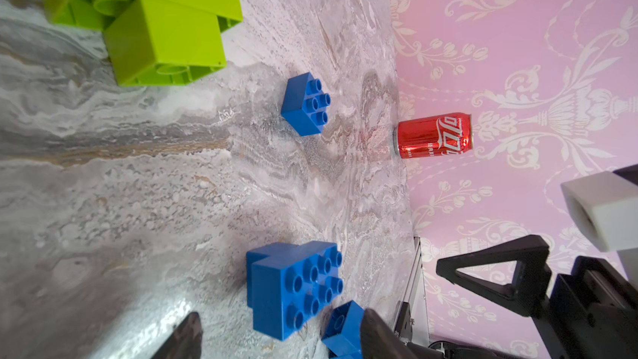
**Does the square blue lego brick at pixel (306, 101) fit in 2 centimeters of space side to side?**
No

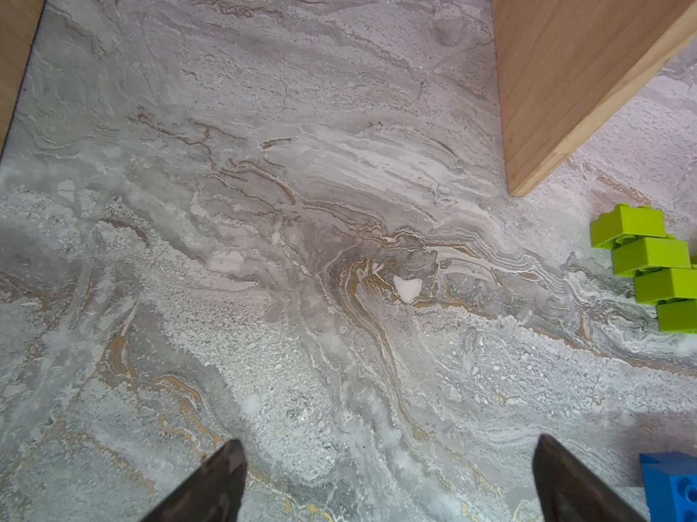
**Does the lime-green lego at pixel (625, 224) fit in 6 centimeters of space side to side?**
Yes

